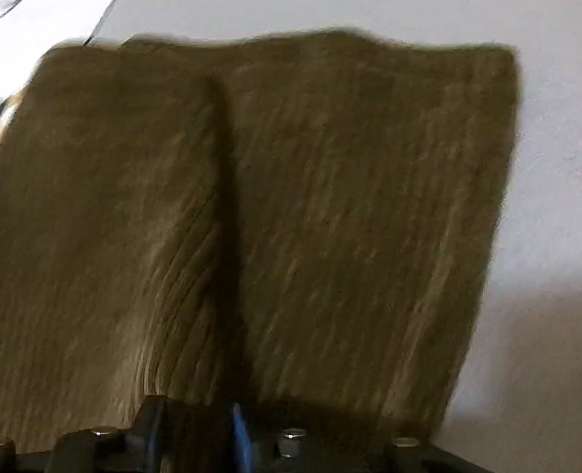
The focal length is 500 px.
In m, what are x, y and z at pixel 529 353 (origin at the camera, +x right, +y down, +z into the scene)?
(0.090, 0.040, 0.168)

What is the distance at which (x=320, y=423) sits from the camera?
0.147m

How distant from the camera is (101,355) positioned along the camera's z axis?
0.164 m

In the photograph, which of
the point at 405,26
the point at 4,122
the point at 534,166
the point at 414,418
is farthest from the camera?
the point at 4,122

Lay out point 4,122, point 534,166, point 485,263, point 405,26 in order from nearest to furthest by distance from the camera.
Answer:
point 485,263 < point 534,166 < point 405,26 < point 4,122

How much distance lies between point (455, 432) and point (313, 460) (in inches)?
3.67

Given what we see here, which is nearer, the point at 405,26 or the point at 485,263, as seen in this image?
the point at 485,263

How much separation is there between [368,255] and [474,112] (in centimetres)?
7.7

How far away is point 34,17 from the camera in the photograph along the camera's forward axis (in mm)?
421

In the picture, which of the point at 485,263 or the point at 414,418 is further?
the point at 485,263

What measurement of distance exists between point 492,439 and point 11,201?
217 mm

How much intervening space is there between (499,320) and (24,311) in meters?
0.183

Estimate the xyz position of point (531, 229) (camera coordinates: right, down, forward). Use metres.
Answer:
(0.099, -0.005, 0.189)

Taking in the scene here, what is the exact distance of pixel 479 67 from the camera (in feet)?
0.656

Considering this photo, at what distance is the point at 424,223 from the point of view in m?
0.173

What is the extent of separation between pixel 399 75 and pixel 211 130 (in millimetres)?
83

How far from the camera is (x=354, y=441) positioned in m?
0.144

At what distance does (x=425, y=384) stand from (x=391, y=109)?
0.105 m

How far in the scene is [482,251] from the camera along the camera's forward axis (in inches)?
6.84

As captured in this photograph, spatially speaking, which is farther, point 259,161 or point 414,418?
point 259,161

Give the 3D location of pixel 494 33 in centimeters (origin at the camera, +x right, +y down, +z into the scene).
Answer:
(11.2, -10.9, 24.0)

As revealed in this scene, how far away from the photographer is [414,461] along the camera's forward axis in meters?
0.084

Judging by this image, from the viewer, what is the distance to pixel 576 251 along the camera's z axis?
17.9cm
